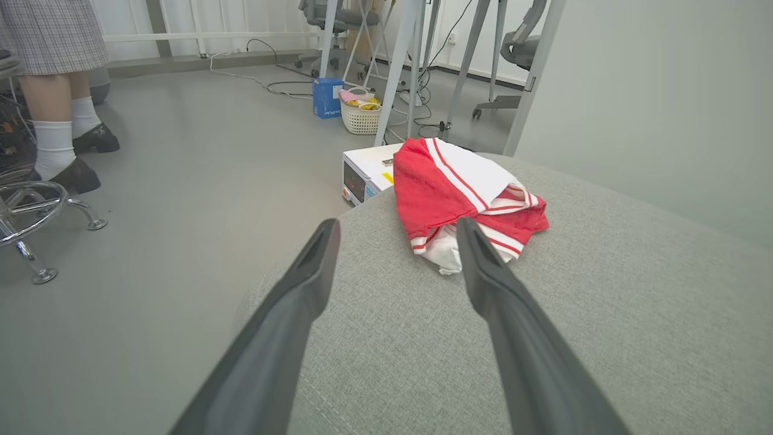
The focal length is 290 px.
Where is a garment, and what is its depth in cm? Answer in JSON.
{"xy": [465, 193], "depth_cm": 28.9}
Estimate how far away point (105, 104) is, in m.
1.722
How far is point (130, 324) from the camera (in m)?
0.614
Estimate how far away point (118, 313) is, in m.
0.633
